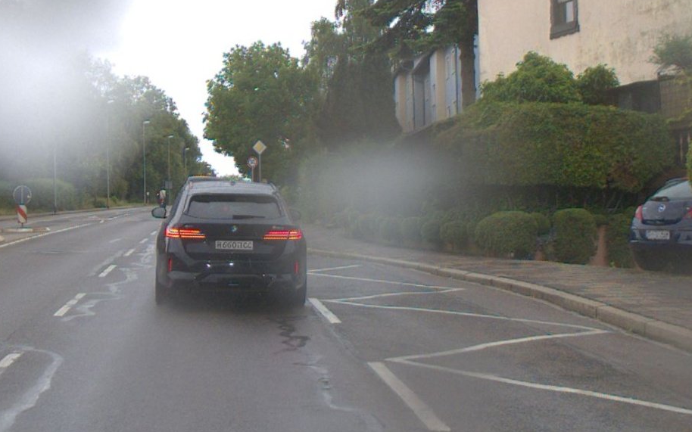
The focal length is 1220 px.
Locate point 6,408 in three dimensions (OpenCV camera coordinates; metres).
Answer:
(-2.28, 1.23, 8.09)

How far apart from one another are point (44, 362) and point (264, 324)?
4.37 meters

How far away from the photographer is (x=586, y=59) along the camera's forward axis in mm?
31070

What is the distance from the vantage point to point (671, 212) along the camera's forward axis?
18.8 meters

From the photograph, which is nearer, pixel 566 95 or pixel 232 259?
pixel 232 259

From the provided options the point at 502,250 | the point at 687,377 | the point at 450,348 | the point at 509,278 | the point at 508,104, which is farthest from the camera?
the point at 508,104

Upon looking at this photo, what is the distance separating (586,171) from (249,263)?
12.1 metres

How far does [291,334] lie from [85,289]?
13.8 ft

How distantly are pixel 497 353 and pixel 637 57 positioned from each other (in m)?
19.8

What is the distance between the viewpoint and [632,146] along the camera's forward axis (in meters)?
25.1

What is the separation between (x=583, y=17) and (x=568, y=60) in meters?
1.10

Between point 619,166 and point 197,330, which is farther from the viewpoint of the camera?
point 619,166

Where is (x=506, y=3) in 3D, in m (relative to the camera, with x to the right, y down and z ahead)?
(4.37, -5.57, 33.94)

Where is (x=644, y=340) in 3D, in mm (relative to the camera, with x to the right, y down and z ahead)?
(2948, 1176, 12520)

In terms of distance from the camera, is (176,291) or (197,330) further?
(176,291)

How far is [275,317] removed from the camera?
14178 millimetres

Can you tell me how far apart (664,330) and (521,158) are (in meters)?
11.9

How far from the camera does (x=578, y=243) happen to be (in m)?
24.3

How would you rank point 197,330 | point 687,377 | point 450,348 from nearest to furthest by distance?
point 687,377 → point 450,348 → point 197,330

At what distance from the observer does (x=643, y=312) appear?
13905 mm

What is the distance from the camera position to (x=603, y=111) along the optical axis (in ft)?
81.9

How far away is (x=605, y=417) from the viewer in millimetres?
8325

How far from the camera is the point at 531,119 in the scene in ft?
80.9
